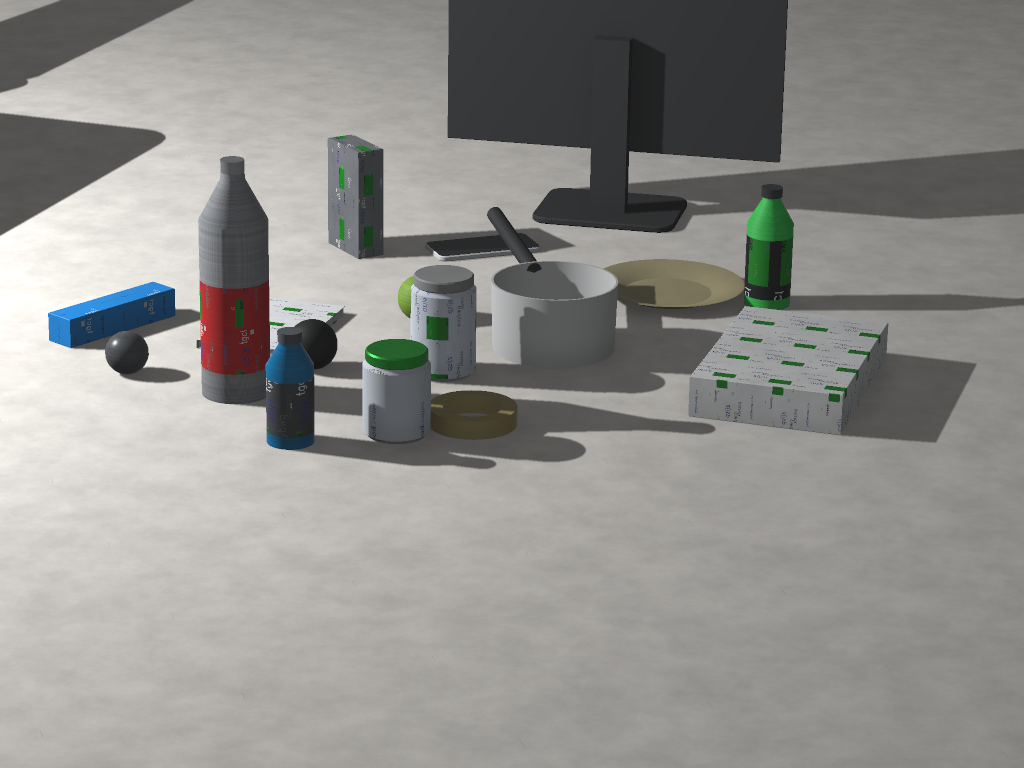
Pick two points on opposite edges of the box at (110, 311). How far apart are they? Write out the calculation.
Real span ≈ 5.4 cm
Opposite edges: (106, 295), (117, 332)
Apparent span = √((117 - 106)² + (332 - 295)²) = 39 px
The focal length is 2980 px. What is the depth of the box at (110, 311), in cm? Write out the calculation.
Depth = focal length · real span / apparent span = 2980 · 5.4 / 39 = 412.6 cm
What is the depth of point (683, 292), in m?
4.24
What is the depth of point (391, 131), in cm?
503.9
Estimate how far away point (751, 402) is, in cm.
375.2
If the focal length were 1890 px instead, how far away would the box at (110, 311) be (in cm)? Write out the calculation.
Depth = focal length · real span / apparent span = 1890 · 5.4 / 39 = 261.7 cm
